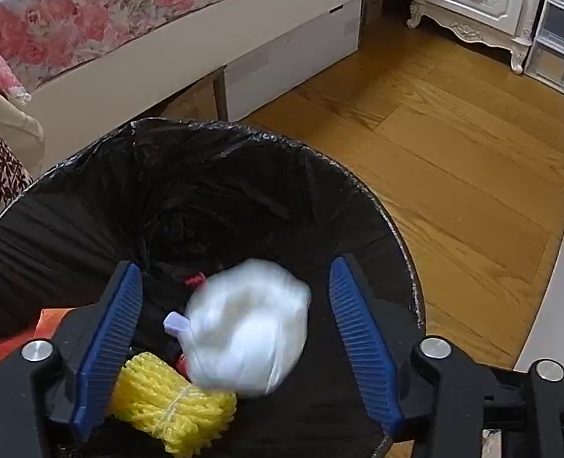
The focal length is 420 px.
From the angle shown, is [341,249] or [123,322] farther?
[341,249]

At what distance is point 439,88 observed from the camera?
4.212ft

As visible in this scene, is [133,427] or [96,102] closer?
[133,427]

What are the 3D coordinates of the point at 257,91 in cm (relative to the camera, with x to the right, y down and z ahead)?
(-6.7, -38.8, 112.5)

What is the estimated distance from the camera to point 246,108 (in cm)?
114.4

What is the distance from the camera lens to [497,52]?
146.9cm

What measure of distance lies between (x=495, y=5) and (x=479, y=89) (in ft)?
1.16

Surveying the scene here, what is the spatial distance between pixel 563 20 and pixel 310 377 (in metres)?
1.61

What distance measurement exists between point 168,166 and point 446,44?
1.57m

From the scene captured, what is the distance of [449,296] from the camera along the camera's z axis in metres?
0.83

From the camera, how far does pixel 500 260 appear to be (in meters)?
0.88

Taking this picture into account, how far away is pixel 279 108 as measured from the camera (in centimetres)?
119.6

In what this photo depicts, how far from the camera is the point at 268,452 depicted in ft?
0.67

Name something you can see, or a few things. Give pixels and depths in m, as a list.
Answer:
- bin [297,159]: 0.271 m
- white paper wad [250,334]: 0.230 m

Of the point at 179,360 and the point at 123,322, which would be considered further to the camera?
the point at 179,360

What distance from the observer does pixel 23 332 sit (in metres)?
0.22

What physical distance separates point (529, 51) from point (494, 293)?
1065 mm

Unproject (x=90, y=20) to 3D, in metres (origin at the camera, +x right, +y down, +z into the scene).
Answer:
(-0.316, -0.342, 0.571)
